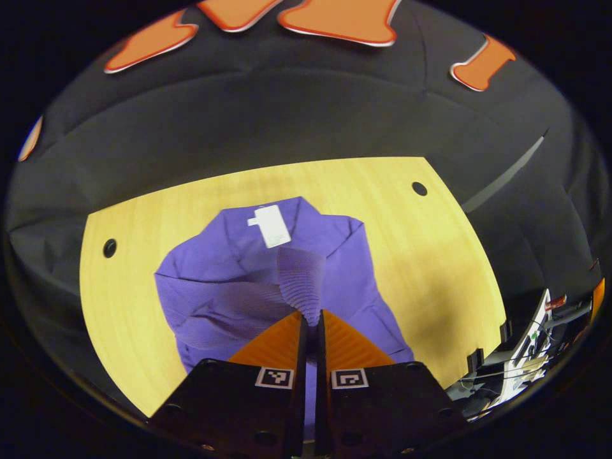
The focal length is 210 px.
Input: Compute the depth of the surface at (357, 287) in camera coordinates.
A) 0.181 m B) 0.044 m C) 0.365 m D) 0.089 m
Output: C
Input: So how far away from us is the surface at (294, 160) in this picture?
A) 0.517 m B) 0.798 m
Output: A
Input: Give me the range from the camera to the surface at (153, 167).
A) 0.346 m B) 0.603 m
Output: A
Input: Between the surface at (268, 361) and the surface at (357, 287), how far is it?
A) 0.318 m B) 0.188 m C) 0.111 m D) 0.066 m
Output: A
